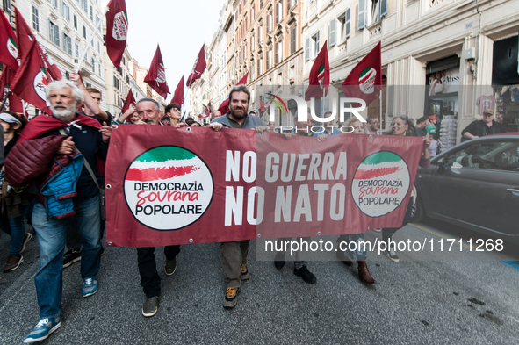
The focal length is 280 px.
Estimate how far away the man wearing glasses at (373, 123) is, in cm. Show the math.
Edge pixels: (373, 115), (373, 134)
Physical size ≈ 35.9 cm
Size in the image = 134 − 115 = 19 px
Distance from the camera = focal length × physical size ÷ size in the image = 280 × 35.9 ÷ 19 = 529.1 cm
